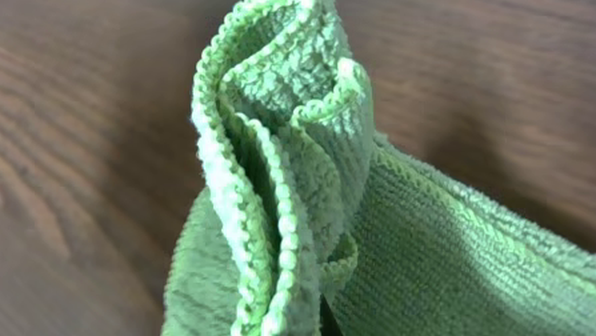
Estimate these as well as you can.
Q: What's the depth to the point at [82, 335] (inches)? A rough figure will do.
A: approx. 7 inches
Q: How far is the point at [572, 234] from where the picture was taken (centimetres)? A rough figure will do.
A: approx. 14 centimetres
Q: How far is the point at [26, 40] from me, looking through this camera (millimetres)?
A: approx. 281 millimetres
